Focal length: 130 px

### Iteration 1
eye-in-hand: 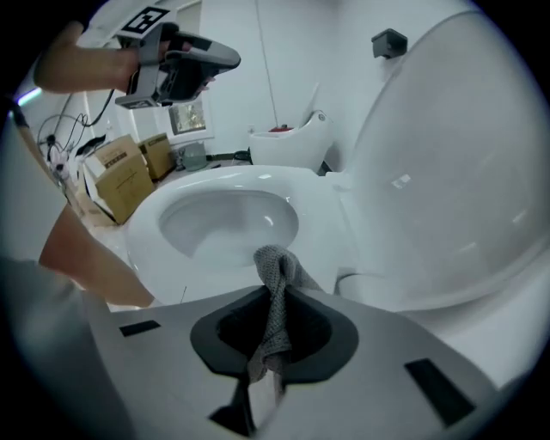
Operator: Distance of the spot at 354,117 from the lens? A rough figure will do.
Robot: About 76 centimetres.
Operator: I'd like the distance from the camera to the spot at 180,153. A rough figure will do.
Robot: The depth is 130 centimetres.
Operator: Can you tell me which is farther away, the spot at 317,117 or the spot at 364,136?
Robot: Farther: the spot at 317,117

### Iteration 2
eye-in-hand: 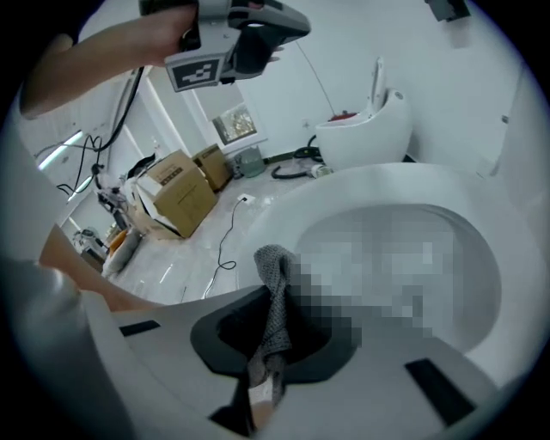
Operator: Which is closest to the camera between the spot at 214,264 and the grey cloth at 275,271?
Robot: The grey cloth at 275,271.
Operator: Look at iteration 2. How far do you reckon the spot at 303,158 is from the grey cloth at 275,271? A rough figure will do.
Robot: Estimated: 173 centimetres.
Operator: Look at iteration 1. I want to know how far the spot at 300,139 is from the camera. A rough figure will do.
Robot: That's 81 centimetres.
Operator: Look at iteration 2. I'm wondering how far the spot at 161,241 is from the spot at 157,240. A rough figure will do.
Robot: approx 22 centimetres
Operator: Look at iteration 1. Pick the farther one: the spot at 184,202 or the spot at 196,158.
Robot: My answer is the spot at 196,158.
